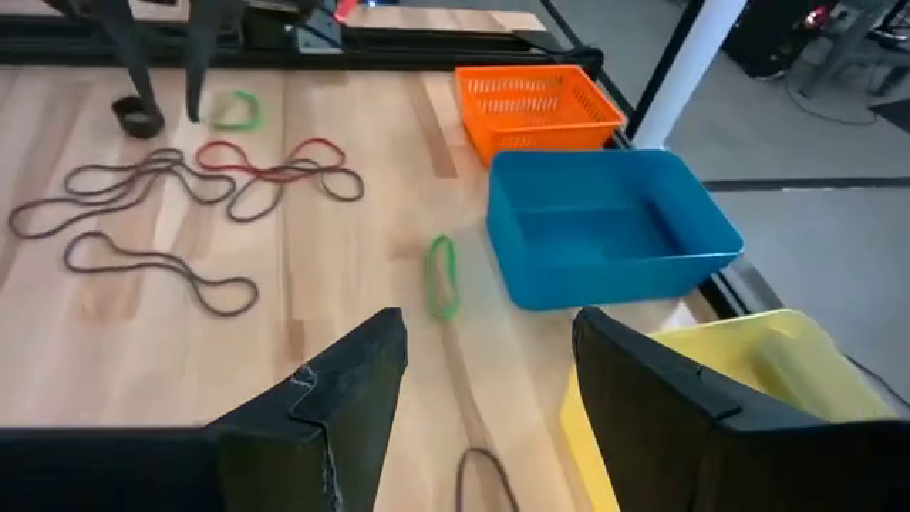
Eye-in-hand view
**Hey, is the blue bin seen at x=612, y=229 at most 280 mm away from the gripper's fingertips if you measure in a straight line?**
No

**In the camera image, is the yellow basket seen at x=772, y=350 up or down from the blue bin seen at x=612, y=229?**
down

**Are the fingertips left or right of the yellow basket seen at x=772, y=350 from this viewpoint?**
left

